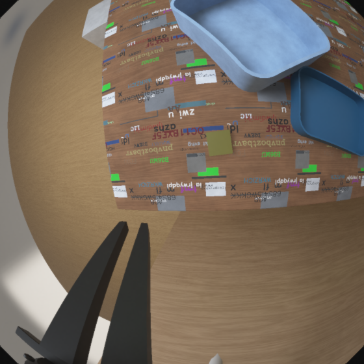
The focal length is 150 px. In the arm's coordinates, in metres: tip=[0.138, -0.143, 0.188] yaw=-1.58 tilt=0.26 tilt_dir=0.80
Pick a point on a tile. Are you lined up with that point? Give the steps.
Tile: pixel (219, 142)
Going straight down, the gripper lands at: (186, 170)
Gap right in the image ~ 0.067 m
Gap up in the image ~ 0.064 m
Image right, in the arm's axes = (cos(yaw), sin(yaw)) = (cos(-1.58), sin(-1.58)) = (-0.009, -1.000)
Image up, in the arm's axes = (-sin(yaw), cos(yaw)) = (1.000, -0.009)
Move = gap right * image right + gap up * image up = 0.067 * (-0.009, -1.000) + 0.064 * (1.000, -0.009) = (0.063, -0.068) m
Goal = tip + move = (0.138, -0.143) + (0.063, -0.068) = (0.201, -0.211) m
Length of the move = sqrt(0.063**2 + (-0.068)**2) = 0.093 m
Lined up (within 0.02 m)? 0.093 >= 0.02, so no
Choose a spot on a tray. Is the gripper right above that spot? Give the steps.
Tray: pixel (326, 110)
Going straight down, the gripper lands at: (186, 170)
Gap right in the image ~ 0.342 m
Gap up in the image ~ 0.176 m
Image right, in the arm's axes = (cos(yaw), sin(yaw)) = (cos(-1.58), sin(-1.58)) = (-0.009, -1.000)
Image up, in the arm's axes = (-sin(yaw), cos(yaw)) = (1.000, -0.009)
Move = gap right * image right + gap up * image up = 0.342 * (-0.009, -1.000) + 0.176 * (1.000, -0.009) = (0.173, -0.344) m
Goal = tip + move = (0.138, -0.143) + (0.173, -0.344) = (0.311, -0.487) m
Length of the move = sqrt(0.173**2 + (-0.344)**2) = 0.385 m
Lined up (within 0.02 m)? 0.385 >= 0.02, so no
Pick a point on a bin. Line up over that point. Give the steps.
Bin: pixel (252, 38)
Going straight down, the gripper lands at: (186, 170)
Gap right in the image ~ 0.153 m
Gap up in the image ~ 0.332 m
Image right, in the arm's axes = (cos(yaw), sin(yaw)) = (cos(-1.58), sin(-1.58)) = (-0.009, -1.000)
Image up, in the arm's axes = (-sin(yaw), cos(yaw)) = (1.000, -0.009)
Move = gap right * image right + gap up * image up = 0.153 * (-0.009, -1.000) + 0.332 * (1.000, -0.009) = (0.331, -0.156) m
Goal = tip + move = (0.138, -0.143) + (0.331, -0.156) = (0.469, -0.299) m
Length of the move = sqrt(0.331**2 + (-0.156)**2) = 0.366 m
Already lined up (within 0.02 m)? 0.366 >= 0.02, so no
